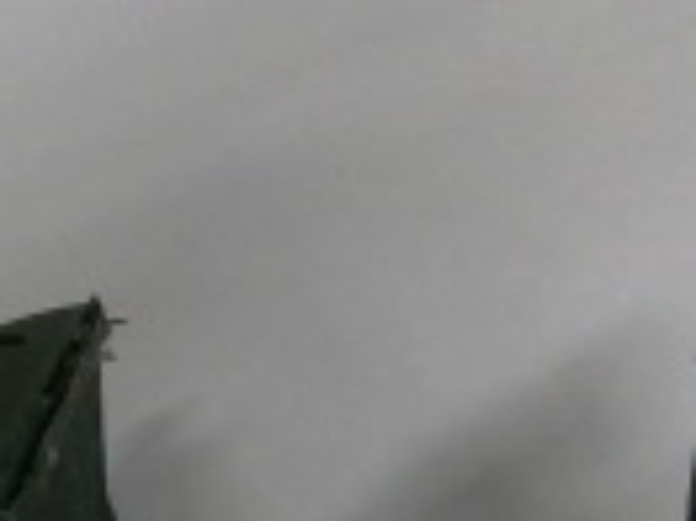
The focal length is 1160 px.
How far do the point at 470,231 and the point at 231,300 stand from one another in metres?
0.030

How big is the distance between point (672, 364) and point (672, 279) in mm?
11

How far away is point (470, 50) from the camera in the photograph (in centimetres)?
14.7

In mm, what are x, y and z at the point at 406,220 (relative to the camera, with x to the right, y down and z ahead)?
(7, -4, 133)

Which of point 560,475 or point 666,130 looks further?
point 666,130

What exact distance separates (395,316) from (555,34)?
48 millimetres

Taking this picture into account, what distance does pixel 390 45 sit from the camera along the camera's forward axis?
0.145m

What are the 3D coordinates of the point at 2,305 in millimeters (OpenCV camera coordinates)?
(-36, 5, 118)

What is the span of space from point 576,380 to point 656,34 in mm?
53

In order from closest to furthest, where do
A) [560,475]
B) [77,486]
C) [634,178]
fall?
1. [77,486]
2. [560,475]
3. [634,178]

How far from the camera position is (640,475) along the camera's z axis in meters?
0.124

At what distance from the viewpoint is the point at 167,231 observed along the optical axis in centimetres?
12.6

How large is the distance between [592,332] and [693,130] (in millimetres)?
34

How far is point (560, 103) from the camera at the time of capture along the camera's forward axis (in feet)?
0.480

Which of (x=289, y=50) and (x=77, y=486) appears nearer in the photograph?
(x=77, y=486)

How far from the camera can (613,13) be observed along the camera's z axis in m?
0.156

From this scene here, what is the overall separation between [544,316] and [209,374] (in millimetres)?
39

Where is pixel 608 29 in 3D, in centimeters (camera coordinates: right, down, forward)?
(3.4, -3.0, 15.4)

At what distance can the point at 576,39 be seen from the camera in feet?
0.498

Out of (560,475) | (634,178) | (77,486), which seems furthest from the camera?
(634,178)

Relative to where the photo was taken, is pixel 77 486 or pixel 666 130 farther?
pixel 666 130

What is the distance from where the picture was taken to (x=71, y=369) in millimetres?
85

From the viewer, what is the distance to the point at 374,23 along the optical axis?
0.146 m
